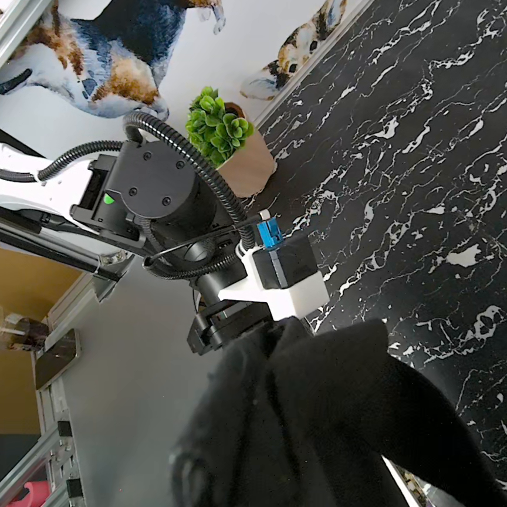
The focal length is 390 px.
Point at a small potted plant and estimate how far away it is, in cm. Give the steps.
Pixel: (223, 135)
Opposite edges: (194, 100), (266, 183)
Span in pixels = √((266 − 194)² + (183 − 100)²) = 110 px
Physical span ≈ 18.4 cm
Distance from the camera = focal length × physical span / span in pixels = 390 × 18.4 / 110 = 65.2 cm
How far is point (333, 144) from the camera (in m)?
0.704
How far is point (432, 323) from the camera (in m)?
0.511
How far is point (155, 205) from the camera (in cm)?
27.1
